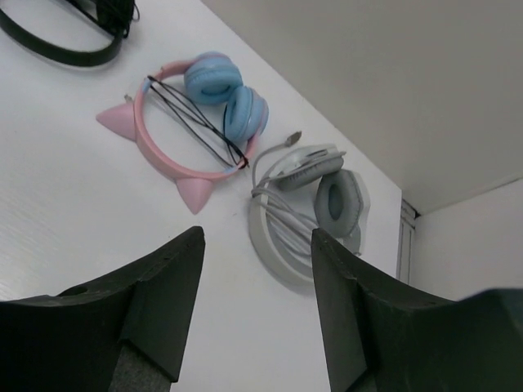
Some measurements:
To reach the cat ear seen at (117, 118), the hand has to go left.
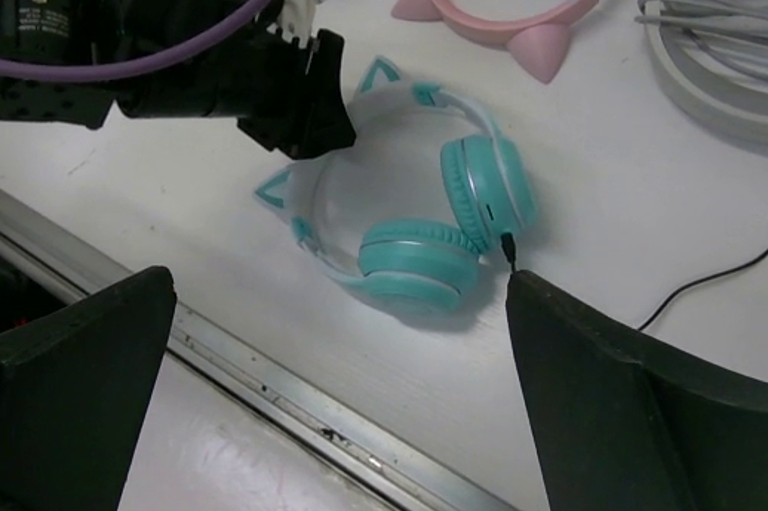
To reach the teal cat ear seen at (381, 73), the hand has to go right.
